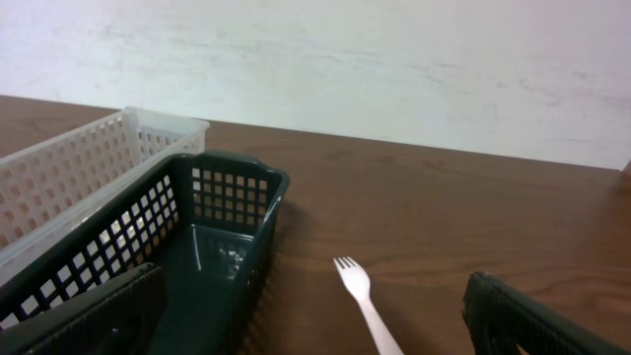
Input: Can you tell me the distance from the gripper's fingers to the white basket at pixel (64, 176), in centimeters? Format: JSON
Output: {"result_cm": 36.2}
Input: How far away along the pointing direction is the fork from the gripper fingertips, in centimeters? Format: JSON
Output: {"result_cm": 16.5}
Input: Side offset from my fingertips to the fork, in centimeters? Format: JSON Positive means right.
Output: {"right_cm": 4.1}
